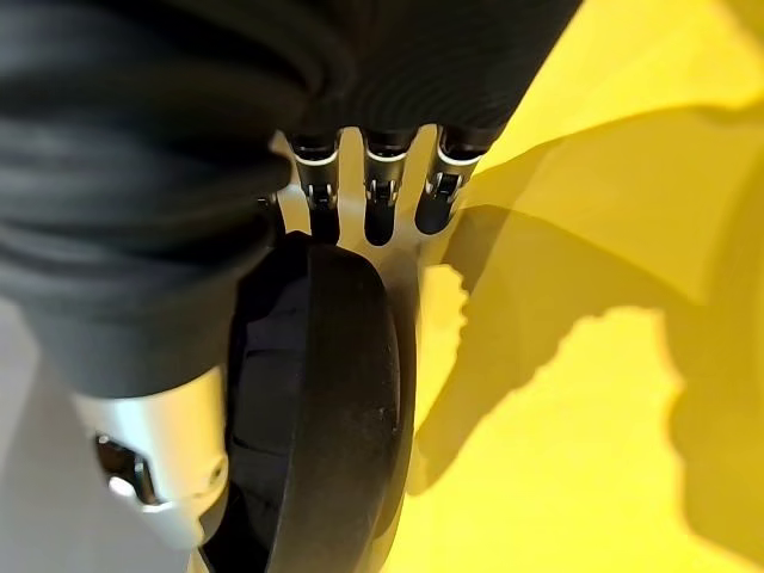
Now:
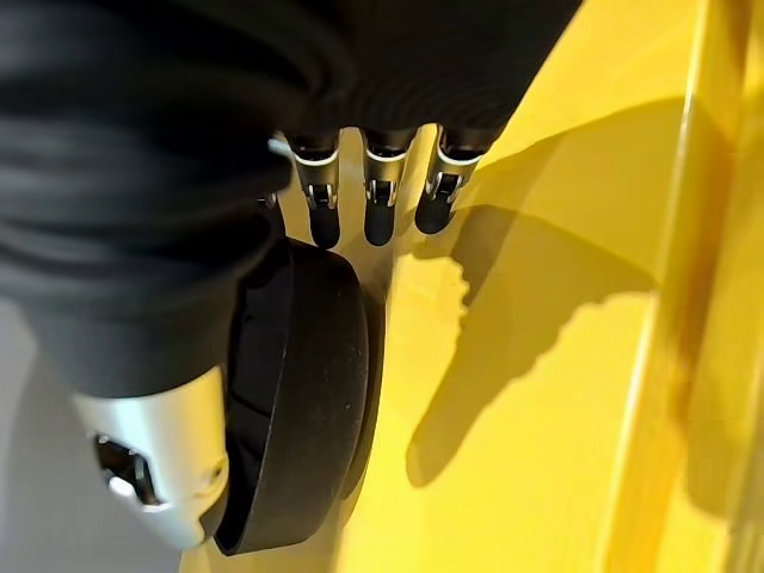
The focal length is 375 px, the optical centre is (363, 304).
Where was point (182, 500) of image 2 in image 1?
on the gripper
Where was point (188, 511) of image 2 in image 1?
on the gripper
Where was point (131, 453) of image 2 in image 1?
on the gripper
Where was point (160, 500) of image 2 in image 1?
on the gripper
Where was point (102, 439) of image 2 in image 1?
on the gripper
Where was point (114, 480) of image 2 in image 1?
on the gripper
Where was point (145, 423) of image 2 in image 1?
on the gripper
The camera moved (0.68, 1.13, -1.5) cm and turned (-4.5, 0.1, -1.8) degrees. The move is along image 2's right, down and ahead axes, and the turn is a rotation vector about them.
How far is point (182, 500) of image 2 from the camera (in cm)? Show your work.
Same point in image 1: it moves with the camera, so can't triangulate
Estimated depth ≈ 8.6 cm
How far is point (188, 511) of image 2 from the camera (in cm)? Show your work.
Same point in image 1: it moves with the camera, so can't triangulate
Estimated depth ≈ 8.9 cm
